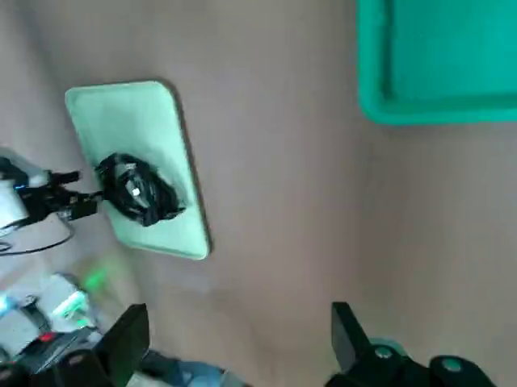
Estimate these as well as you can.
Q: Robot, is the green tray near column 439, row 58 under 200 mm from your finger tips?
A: No
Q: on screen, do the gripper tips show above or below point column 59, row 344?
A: Above
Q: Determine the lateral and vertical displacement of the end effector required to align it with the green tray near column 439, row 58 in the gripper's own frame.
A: 217 mm to the right and 189 mm up
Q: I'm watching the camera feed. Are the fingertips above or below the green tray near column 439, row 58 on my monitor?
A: Below
